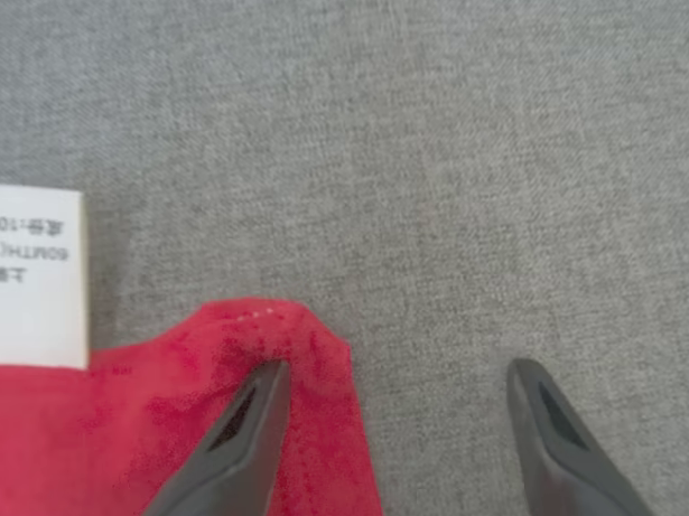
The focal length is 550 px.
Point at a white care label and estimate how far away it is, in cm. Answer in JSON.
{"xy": [6, 227], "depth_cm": 9.5}
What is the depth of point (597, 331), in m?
0.109
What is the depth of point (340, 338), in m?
0.108
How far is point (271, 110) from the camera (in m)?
0.116
